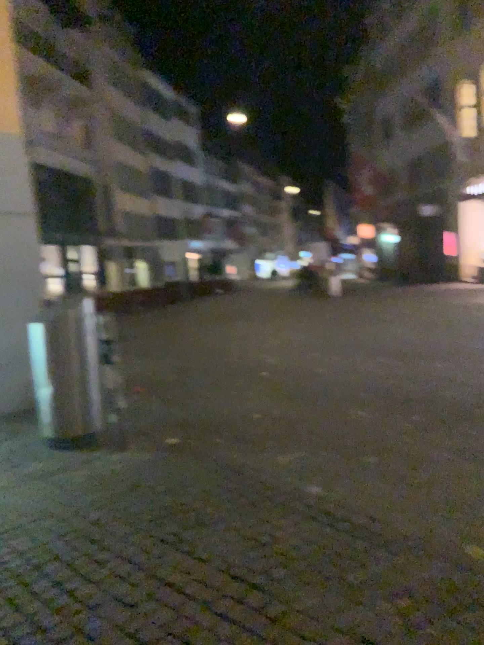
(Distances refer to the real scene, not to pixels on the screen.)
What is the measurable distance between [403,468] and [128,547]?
1847 mm

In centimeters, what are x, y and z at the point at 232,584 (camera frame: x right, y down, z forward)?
(-4, 125, 252)

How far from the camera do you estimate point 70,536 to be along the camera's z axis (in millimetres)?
3084

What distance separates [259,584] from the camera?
2.51 meters

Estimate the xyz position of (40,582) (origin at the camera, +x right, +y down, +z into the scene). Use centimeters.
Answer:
(-99, 131, 268)

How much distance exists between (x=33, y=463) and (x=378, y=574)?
9.43 feet

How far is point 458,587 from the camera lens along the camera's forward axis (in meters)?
2.39

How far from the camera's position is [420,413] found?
15.6 feet

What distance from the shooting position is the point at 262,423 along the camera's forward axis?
4812mm

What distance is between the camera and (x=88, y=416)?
15.2ft

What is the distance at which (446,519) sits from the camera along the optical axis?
2.96 meters

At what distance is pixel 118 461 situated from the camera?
416 cm

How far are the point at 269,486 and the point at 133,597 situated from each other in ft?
4.17

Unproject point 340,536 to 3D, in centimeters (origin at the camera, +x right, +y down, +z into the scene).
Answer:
(52, 117, 287)

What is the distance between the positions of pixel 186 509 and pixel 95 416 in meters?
1.67

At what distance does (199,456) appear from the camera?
4.17 meters
